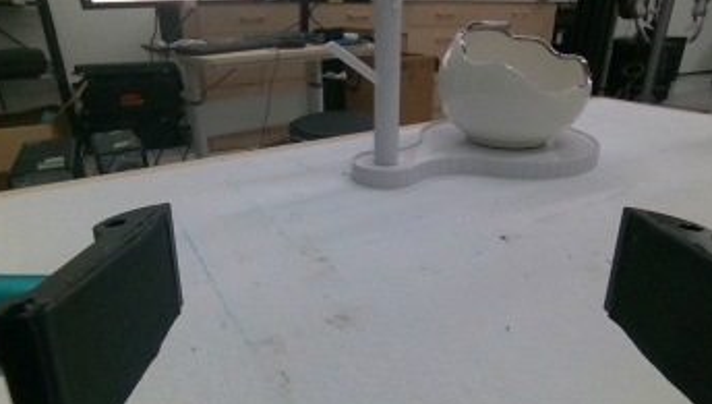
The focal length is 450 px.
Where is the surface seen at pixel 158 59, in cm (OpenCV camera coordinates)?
(-119.8, -86.6, 268.5)

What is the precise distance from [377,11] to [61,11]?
9.604 ft

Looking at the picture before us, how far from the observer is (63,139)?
61.70 inches

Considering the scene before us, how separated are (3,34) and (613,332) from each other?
325.4 centimetres

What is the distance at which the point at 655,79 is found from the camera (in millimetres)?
3502

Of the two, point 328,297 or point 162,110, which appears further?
point 162,110

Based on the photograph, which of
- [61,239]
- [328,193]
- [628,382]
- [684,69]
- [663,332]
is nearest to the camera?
[663,332]

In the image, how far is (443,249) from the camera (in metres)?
0.273

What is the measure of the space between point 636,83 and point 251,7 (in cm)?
305.3

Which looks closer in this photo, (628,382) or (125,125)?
(628,382)

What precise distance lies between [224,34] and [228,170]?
2240 millimetres

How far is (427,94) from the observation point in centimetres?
246.1

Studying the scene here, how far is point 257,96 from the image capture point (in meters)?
1.999

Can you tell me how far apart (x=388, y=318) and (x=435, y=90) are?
246.7 cm

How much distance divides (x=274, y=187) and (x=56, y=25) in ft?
9.514

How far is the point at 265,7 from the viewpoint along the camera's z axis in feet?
7.908

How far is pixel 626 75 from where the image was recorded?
11.755 ft

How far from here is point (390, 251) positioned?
27.0 centimetres

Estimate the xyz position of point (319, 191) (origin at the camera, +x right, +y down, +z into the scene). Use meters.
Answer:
(-0.029, -0.008, 0.356)

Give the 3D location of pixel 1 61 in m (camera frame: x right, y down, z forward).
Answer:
(-1.844, -0.732, 2.276)

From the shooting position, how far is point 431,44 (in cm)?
294.8

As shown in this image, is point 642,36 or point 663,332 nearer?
point 663,332

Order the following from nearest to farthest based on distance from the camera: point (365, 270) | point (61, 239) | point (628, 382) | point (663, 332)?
point (663, 332) < point (628, 382) < point (365, 270) < point (61, 239)
